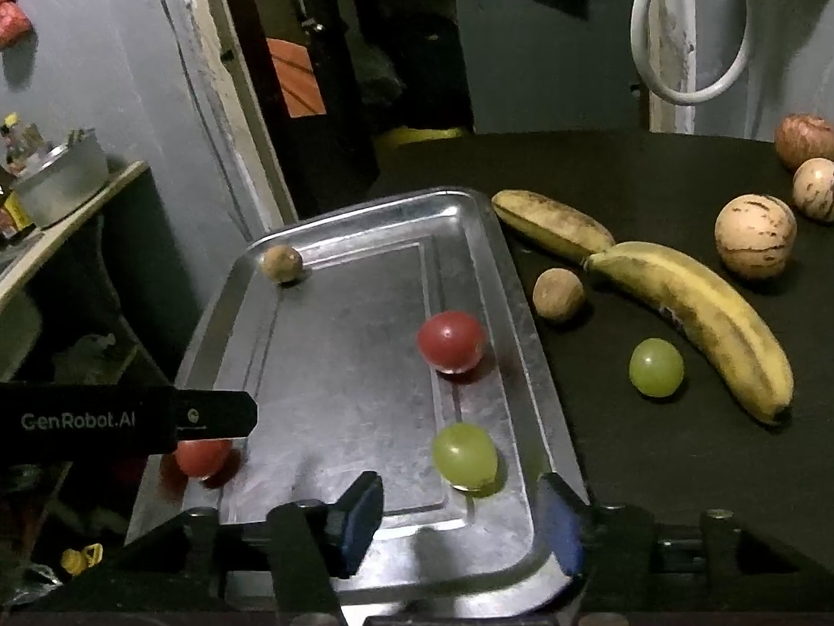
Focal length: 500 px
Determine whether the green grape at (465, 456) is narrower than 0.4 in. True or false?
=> False.
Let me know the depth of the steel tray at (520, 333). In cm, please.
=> 23.9 cm.
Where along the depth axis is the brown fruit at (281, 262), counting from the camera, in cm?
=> 32.3 cm.
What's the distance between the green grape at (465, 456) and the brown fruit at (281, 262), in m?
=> 0.209 m.
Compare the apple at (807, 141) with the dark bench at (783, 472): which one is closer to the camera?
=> The dark bench.
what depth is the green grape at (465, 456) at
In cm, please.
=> 19.3 cm.
